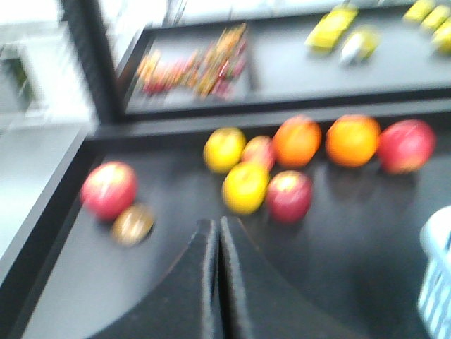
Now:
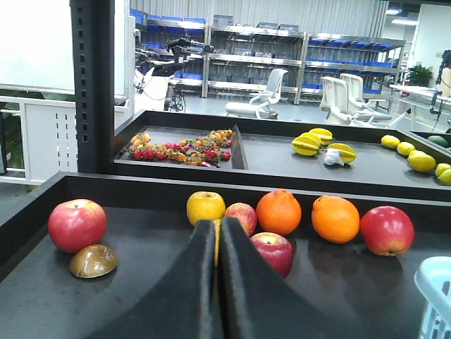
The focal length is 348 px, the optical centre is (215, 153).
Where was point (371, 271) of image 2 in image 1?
[386, 191]
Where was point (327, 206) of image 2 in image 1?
[343, 134]
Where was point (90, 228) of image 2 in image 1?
[123, 195]
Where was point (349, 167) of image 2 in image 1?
[367, 63]
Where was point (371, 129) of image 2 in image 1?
[392, 7]
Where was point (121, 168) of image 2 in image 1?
[136, 114]
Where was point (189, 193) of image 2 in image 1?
[206, 134]
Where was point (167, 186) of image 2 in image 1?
[184, 131]
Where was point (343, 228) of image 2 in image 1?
[360, 153]
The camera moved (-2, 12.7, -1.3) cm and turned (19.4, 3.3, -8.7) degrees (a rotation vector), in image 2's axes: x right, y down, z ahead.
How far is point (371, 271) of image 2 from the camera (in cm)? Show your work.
In image 1: (386, 191)
Lens distortion: small
Corrected for the turn = (386, 191) rotated by (-19.4, -3.3, 8.7) degrees = (362, 344)
Disparity in y = 344 − 271 = 73 px
Pixels from centre = 344 − 153 = 191 px
Depth = (focal length × move down − pixels from centre × move ahead) / disparity = (348 × 12.7 − 191 × (-1.3)) / 73 = (4419.6 − (-248.3)) / 73 = 4667.9 / 73 = 63.9 cm
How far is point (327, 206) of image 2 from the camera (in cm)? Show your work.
In image 1: (343, 134)
Lens distortion: small
Corrected for the turn = (343, 134) rotated by (-19.4, -3.3, 8.7) degrees = (319, 273)
Disparity in y = 273 − 206 = 67 px
Pixels from centre = 273 − 153 = 120 px
Depth = (focal length × move down − pixels from centre × move ahead) / disparity = (348 × 12.7 − 120 × (-1.3)) / 67 = (4419.6 − (-156)) / 67 = 4575.6 / 67 = 68.3 cm
